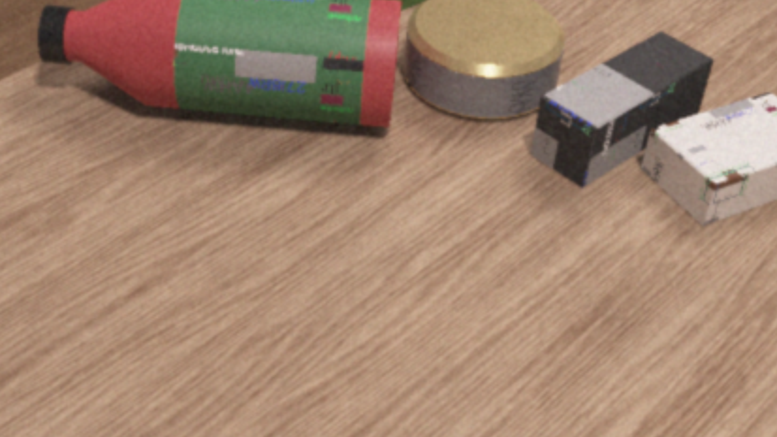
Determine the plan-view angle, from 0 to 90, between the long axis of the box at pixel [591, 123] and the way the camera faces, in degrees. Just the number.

43

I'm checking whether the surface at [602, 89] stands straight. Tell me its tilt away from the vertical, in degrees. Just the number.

90

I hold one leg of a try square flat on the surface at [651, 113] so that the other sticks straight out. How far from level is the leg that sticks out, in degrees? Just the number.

0

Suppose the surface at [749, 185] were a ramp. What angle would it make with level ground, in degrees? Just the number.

90

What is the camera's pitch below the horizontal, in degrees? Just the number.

41

